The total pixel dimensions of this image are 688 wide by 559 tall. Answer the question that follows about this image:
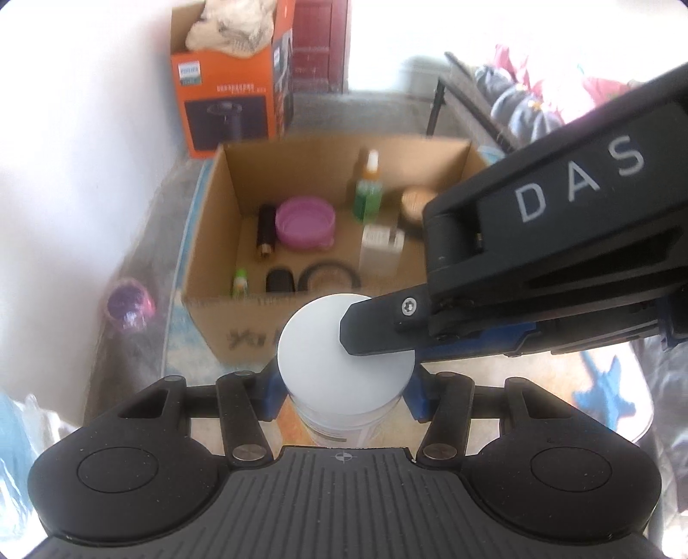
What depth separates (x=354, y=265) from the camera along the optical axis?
35.1 centimetres

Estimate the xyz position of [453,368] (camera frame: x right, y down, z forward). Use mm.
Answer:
(102, 80, 285)

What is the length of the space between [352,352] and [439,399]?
0.106ft

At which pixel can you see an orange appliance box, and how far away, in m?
(228, 86), 0.982 m

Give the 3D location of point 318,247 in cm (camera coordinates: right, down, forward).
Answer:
(-3.1, -4.0, 36.2)

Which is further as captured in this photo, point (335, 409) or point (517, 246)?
point (335, 409)

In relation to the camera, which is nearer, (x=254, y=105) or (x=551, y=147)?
(x=551, y=147)

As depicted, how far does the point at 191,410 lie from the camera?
8.6cm

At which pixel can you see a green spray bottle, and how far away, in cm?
(368, 189), 35.4 cm

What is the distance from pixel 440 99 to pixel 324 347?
143.4 cm

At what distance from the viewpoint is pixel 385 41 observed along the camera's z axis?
1456 mm

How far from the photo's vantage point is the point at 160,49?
0.85 meters

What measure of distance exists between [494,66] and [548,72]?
0.617 feet

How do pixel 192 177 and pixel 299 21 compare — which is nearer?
pixel 192 177

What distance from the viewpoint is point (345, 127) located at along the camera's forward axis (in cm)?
144.7

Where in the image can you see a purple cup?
(129, 308)

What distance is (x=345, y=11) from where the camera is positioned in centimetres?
128.9

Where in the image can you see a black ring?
(329, 277)

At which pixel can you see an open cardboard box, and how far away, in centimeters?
(207, 275), 23.8 centimeters

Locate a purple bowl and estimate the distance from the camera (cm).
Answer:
(305,222), 37.2 cm

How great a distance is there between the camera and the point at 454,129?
4.989 ft

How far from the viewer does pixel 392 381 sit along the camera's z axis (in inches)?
4.04

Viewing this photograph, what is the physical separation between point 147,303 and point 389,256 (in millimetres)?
726
